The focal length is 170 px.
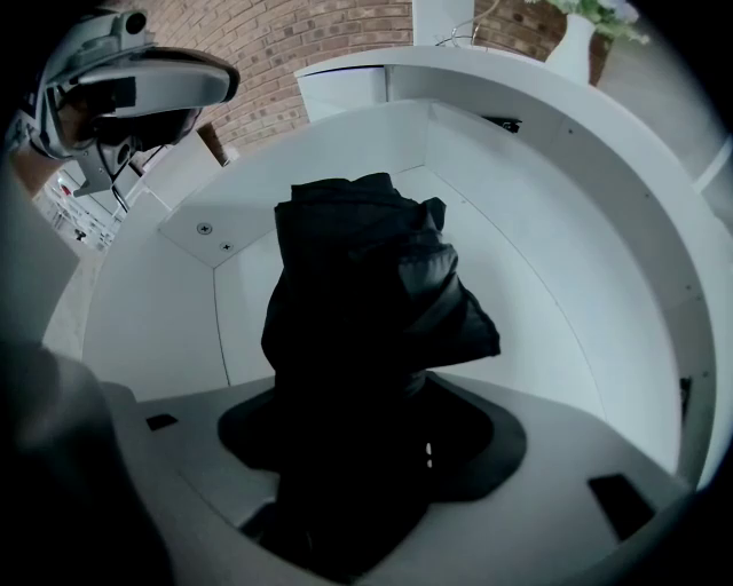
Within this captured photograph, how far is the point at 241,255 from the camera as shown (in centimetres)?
16.0

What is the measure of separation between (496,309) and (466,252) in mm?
54

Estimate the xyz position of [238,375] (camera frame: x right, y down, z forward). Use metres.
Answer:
(-0.109, 0.073, 0.119)

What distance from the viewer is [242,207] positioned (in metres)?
0.128

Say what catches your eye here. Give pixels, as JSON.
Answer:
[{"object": "drawer floor", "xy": [538, 287]}, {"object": "umbrella", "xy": [368, 287]}]

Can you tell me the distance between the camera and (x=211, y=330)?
0.125 m

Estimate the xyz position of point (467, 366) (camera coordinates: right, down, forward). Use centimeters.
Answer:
(7.3, 5.5, 11.0)

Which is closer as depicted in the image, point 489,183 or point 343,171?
point 489,183

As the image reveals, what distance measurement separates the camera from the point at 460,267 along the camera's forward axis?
0.435 ft

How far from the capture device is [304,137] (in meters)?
0.108

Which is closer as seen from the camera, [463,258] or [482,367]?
[482,367]

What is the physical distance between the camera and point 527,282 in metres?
0.119

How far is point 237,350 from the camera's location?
126 millimetres

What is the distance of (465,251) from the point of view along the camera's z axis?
13.7 cm

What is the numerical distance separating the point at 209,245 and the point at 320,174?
131 millimetres

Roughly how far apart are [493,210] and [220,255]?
0.280 metres

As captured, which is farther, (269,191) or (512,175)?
(269,191)

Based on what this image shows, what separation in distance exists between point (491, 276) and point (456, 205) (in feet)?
0.270
